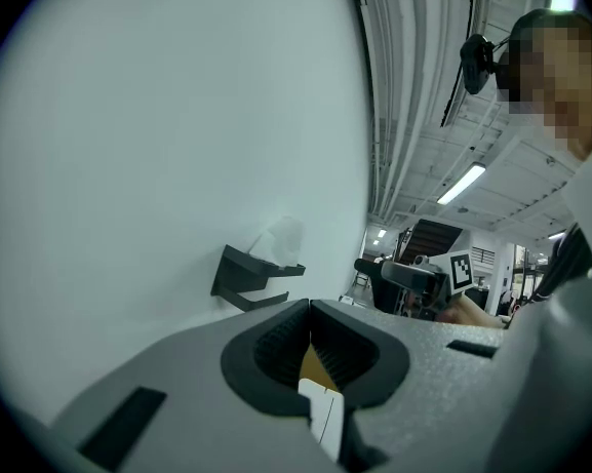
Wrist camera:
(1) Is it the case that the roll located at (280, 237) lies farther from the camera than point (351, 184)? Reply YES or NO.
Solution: NO
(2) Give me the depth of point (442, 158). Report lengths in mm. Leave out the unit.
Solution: 1522
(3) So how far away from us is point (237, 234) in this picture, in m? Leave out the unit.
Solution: 0.276
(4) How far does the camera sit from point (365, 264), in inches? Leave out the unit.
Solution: 11.1
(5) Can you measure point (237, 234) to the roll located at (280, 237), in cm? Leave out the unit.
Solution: 8.6
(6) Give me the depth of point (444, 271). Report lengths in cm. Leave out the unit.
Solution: 18.8
